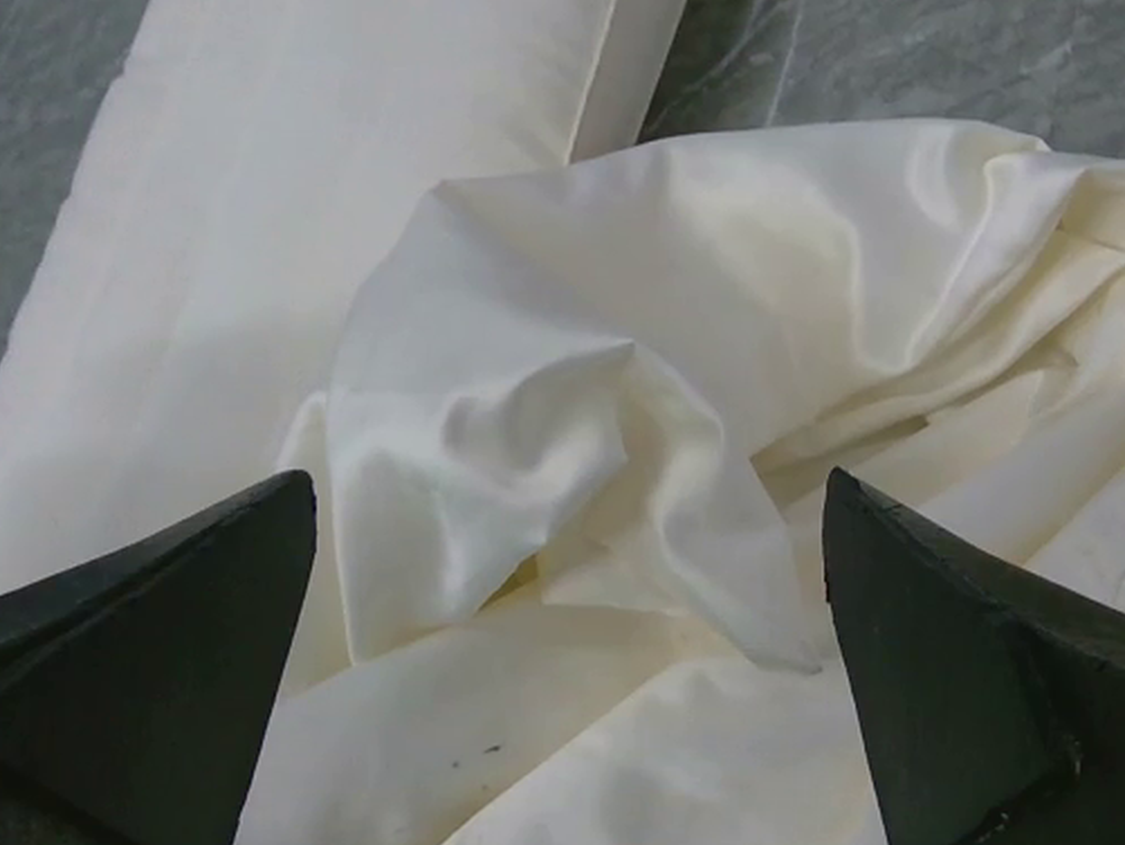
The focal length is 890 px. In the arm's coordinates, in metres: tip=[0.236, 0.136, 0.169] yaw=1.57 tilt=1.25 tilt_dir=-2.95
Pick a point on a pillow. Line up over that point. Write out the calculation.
Pillow: pixel (376, 28)
Spot straight below the gripper: (720, 550)
Gap right in the picture ~ -0.131 m
Gap up in the picture ~ 0.205 m
Picture right, in the arm's axes = (cos(yaw), sin(yaw)) = (cos(1.57), sin(1.57)) = (0.001, 1.000)
Picture up, in the arm's axes = (-sin(yaw), cos(yaw)) = (-1.000, 0.001)
Move = gap right * picture right + gap up * picture up = -0.131 * (0.001, 1.000) + 0.205 * (-1.000, 0.001) = (-0.205, -0.131) m
Goal = tip + move = (0.236, 0.136) + (-0.205, -0.131) = (0.031, 0.005) m
Distance to move = sqrt((-0.205)**2 + (-0.131)**2) = 0.243 m
Lined up to begin with (within 0.02 m)? 0.243 >= 0.02, so no
